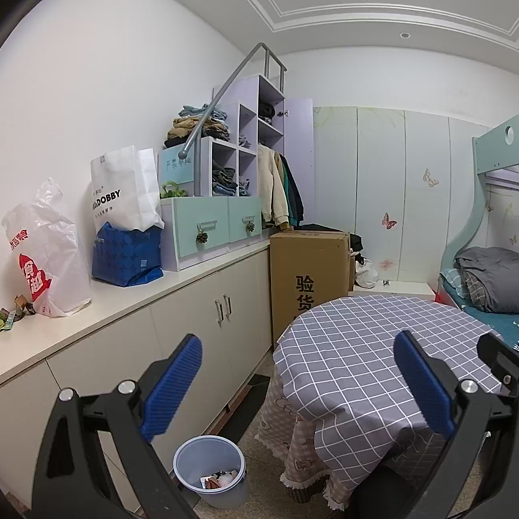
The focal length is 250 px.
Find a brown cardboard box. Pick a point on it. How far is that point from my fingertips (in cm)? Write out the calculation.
Where the fingertips would meet: pixel (296, 331), depth ≈ 13.1 cm
Brown cardboard box: pixel (309, 264), depth ≈ 139.7 cm
Forward = object depth − fingertip depth = 139.7 − 13.1 = 126.6 cm
Right of the fingertips ≈ 7.2 cm
Down from the fingertips ≈ -5.1 cm
Straight-line distance = √(forward² + right² + down²) = √(126.6² + 7.2² + (-5.1)²) = 126.9 cm
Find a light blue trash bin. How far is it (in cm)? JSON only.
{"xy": [202, 456], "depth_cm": 66.8}
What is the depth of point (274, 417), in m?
0.58
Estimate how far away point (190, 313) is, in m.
0.83
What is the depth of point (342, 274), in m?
1.37
